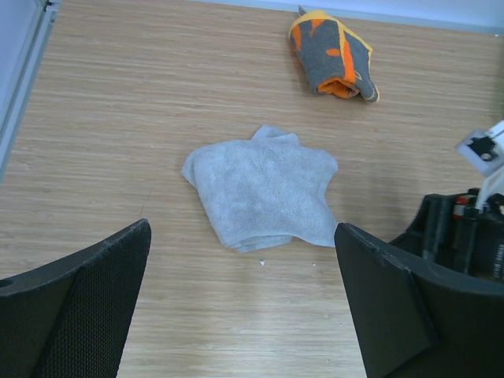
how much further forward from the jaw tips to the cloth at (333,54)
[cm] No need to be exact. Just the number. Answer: 34
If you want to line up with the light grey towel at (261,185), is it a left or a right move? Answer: right
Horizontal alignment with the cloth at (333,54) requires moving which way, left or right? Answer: right
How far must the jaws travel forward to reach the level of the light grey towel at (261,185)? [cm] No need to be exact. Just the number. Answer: 16
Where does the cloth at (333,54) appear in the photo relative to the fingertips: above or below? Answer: above
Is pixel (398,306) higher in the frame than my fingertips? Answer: no
